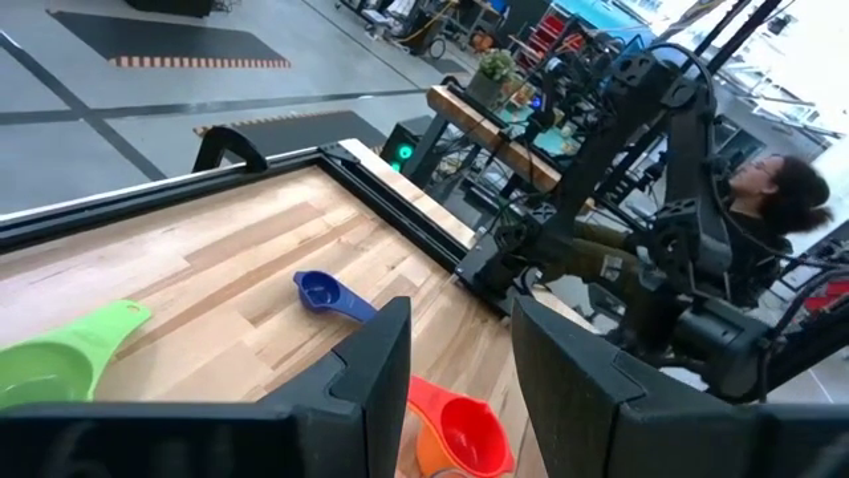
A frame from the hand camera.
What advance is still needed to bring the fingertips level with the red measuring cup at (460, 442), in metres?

About 0.244m

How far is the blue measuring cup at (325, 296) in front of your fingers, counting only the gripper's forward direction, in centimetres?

About 36.3cm

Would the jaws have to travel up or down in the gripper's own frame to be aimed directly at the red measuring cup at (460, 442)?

Down

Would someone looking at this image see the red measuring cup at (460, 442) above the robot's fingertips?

No

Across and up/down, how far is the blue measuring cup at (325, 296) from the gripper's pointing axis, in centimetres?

Left by 13.3cm; down by 18.0cm

